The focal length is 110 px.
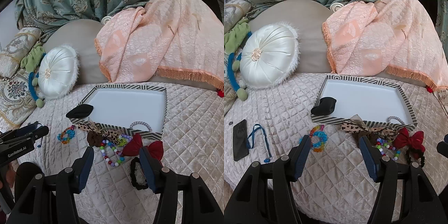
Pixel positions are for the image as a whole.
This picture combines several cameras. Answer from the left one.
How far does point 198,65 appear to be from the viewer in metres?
0.32

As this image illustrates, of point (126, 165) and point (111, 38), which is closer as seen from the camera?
point (126, 165)

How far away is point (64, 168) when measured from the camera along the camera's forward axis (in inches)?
10.05

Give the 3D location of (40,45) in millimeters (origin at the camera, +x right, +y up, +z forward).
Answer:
(-666, 639, 678)

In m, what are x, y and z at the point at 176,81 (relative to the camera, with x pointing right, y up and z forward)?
(0.315, 0.157, 0.438)

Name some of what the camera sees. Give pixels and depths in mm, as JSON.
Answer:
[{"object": "quilt", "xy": [192, 138], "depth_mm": 229}, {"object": "striped tray", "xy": [146, 133], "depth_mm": 253}]

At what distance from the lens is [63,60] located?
1.770 ft

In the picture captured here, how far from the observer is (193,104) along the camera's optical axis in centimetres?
32.0

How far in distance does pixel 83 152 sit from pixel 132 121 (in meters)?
0.18

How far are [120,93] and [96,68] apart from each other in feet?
0.94

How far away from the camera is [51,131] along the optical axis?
39.5cm

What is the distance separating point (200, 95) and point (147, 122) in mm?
308

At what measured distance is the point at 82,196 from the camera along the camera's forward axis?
0.19 metres

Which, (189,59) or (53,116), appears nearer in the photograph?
(189,59)

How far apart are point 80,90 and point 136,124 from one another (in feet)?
1.50

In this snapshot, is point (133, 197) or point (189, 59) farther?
point (189, 59)

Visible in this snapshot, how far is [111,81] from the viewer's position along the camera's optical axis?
609 mm

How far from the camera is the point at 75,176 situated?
0.07 meters
